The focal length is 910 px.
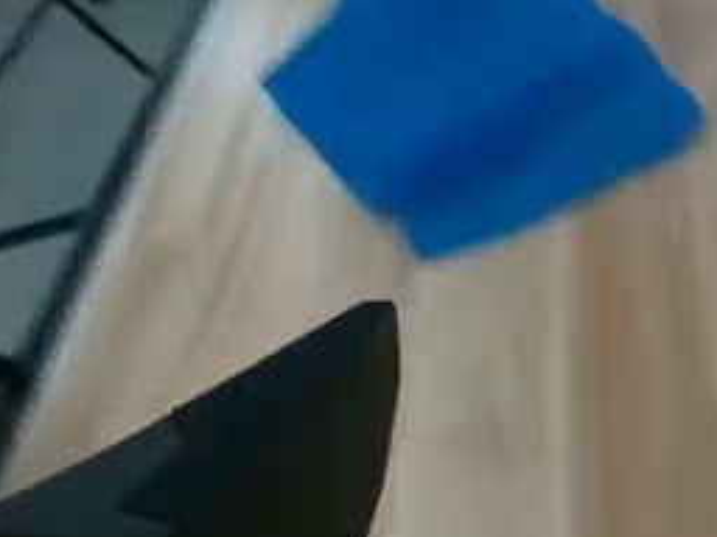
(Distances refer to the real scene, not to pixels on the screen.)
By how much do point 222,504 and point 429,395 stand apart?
0.625 feet

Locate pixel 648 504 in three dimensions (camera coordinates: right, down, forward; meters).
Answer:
(0.066, 0.054, 0.202)

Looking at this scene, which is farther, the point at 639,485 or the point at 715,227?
the point at 715,227

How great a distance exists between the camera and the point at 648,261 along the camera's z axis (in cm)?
24.4

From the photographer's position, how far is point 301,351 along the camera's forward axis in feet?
0.31

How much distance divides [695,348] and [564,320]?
0.130ft

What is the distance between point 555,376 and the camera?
0.24 m

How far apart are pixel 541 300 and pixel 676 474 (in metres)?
0.07

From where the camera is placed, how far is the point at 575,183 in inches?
10.85

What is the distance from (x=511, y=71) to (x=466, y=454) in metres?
0.14

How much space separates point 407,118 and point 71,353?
14.2 cm

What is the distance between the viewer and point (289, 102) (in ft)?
1.24

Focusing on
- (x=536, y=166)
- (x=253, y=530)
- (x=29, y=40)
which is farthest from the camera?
(x=29, y=40)

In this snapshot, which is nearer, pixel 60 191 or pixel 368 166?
pixel 368 166

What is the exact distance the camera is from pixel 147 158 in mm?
416

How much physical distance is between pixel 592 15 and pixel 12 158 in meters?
2.40

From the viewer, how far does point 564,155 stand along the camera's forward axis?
28.3cm

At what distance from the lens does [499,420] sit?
238mm

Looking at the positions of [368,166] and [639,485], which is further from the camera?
[368,166]

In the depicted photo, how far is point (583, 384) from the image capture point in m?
0.23

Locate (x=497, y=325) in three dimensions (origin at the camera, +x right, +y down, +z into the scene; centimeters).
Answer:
(4.0, 1.6, 25.8)

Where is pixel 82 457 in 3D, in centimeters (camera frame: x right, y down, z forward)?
(-8.1, 5.7, 31.0)

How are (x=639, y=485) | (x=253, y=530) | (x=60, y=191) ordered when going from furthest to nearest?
(x=60, y=191)
(x=639, y=485)
(x=253, y=530)
